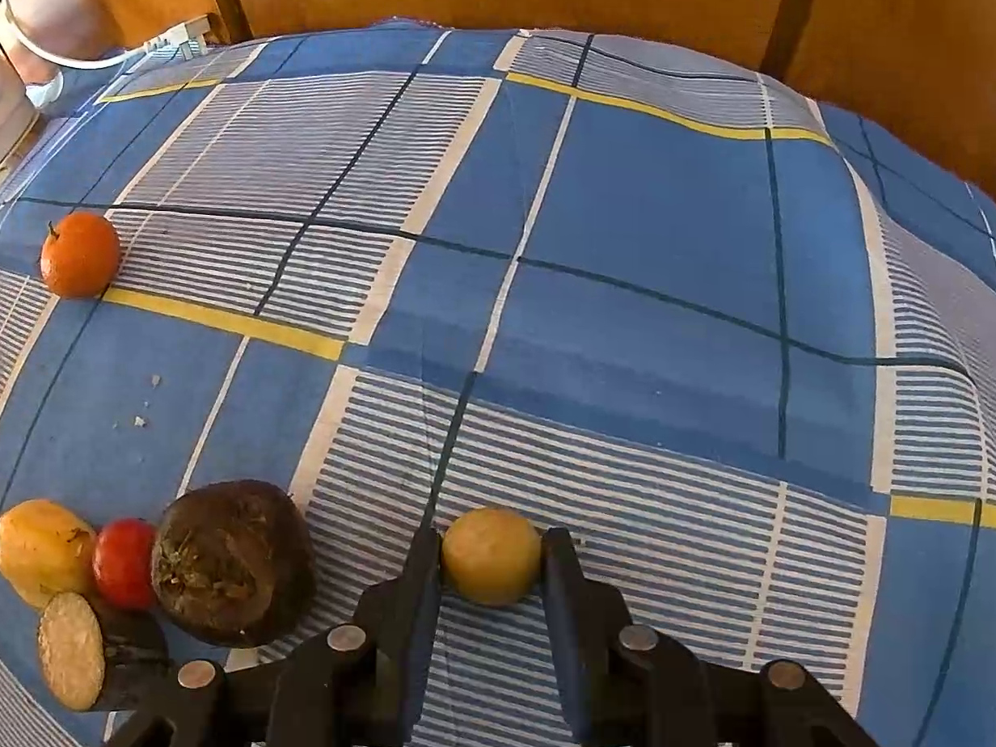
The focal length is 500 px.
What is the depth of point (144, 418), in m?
0.141
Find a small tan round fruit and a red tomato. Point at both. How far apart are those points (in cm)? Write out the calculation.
Small tan round fruit: pixel (489, 545), depth ≈ 10.9 cm
Red tomato: pixel (120, 563), depth ≈ 10.2 cm
Gap in the image plane ≈ 10.0 cm
Depth gap = 10.9 − 10.2 = 0.7 cm
Total distance = √(gap in the image plane² + depth gap²) = √(10.0² + 0.7²) = 10.0 cm
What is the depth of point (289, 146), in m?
0.190
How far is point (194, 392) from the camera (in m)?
0.144
